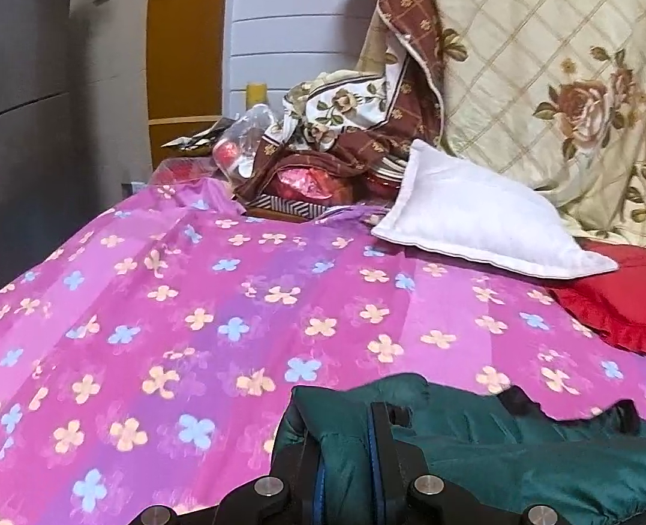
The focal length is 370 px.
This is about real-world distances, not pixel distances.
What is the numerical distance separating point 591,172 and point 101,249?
108.3 centimetres

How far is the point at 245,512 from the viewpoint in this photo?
64mm

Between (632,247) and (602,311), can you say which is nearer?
(602,311)

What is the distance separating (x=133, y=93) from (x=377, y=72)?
3.153ft

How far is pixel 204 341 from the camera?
16.15 inches

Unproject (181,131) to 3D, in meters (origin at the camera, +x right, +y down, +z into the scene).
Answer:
(-0.497, -0.472, 1.181)

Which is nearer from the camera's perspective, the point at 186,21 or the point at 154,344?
the point at 154,344

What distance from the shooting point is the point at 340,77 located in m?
0.856

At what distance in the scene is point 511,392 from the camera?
315 mm

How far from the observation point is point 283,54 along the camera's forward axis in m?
0.994

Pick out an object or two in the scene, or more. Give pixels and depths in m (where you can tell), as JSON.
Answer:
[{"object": "white pillow", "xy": [483, 216], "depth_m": 0.602}, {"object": "red ruffled cushion", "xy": [637, 300], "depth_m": 0.433}, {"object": "dark green quilted jacket", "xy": [558, 455]}, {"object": "pink flowered sheet", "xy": [156, 349], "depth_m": 0.395}, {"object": "cream floral quilt", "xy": [558, 66], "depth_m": 0.660}]

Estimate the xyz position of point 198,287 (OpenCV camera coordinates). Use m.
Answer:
(-0.178, 0.031, 0.508)

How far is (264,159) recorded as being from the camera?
0.827 meters

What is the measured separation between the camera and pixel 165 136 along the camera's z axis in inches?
47.44

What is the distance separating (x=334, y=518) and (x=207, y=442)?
0.258m

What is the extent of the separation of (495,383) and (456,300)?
6.28 inches

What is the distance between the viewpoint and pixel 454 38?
696mm

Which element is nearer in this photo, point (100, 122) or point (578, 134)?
point (578, 134)
